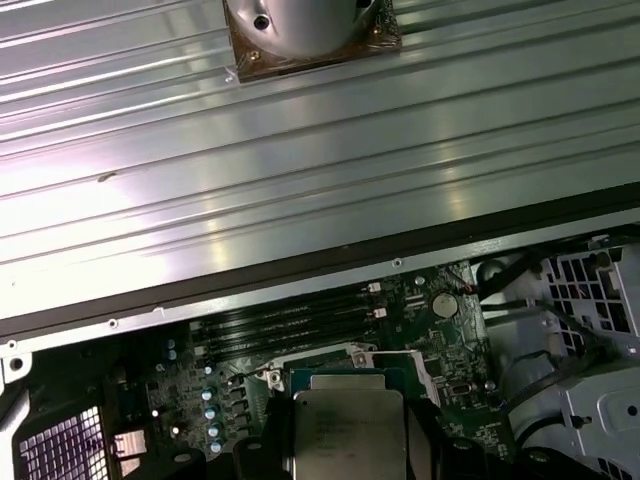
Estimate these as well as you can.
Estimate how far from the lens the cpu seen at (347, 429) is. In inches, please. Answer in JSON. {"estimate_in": 5.9}
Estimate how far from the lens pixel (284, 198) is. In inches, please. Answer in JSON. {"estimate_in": 14.7}
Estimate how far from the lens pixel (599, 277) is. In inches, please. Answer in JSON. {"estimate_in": 10.6}
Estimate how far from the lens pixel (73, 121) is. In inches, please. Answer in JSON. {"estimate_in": 15.3}
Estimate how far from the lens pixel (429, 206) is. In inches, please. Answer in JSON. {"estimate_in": 14.5}
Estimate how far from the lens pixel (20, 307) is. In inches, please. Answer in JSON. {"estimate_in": 14.7}
